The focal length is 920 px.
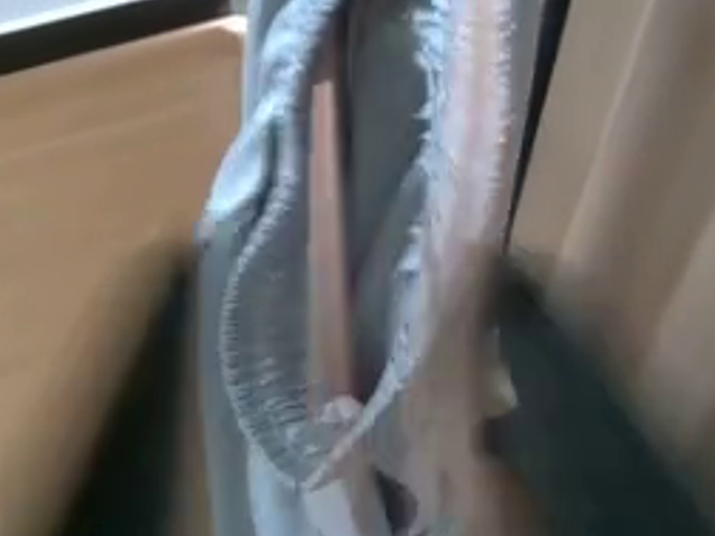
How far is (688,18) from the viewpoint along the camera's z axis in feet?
2.88

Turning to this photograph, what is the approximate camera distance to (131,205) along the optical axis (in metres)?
1.61

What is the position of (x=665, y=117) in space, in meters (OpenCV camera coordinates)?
(0.306, -0.149, 0.954)

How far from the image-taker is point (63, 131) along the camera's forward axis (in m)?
1.76

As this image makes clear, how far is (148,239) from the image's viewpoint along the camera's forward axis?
1.57 m

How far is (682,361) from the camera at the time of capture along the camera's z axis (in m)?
0.97

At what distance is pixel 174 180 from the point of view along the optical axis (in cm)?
165.3

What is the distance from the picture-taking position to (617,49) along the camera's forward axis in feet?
3.07

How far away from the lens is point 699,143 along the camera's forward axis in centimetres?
76.2

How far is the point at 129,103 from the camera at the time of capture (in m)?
1.81
